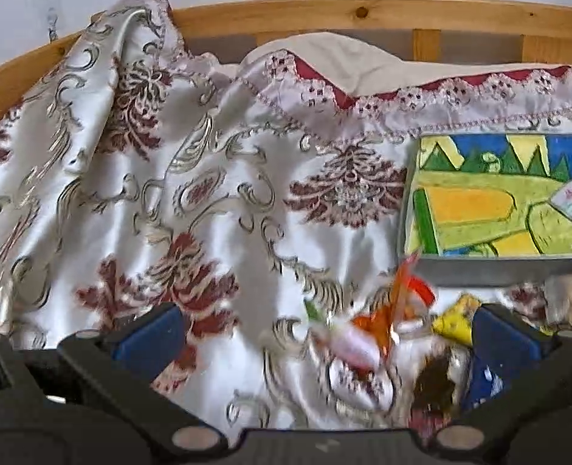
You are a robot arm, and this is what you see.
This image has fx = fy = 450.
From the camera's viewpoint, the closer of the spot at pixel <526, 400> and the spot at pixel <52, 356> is the spot at pixel <526, 400>.
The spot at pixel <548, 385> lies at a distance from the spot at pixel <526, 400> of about 0.8 cm.
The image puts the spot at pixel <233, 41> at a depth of 71.9 cm.
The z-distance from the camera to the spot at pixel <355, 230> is 45.5 cm.
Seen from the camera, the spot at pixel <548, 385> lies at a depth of 6.9 cm.
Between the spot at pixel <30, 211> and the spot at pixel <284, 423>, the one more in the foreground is the spot at pixel <284, 423>.
